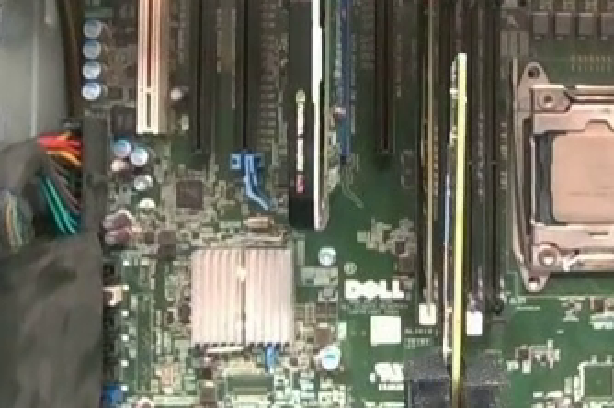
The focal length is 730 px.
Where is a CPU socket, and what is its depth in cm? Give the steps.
Location: (598, 197)
Edges: (597, 85), (597, 272)
Size in the image = 272 - 85 = 187 px
Actual size ≈ 8.4 cm
Depth = focal length × actual size / size in the image = 730 × 8.4 / 187 = 32.8 cm
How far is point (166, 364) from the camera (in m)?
0.322
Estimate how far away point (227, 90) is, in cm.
32.7
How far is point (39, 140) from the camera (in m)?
0.277
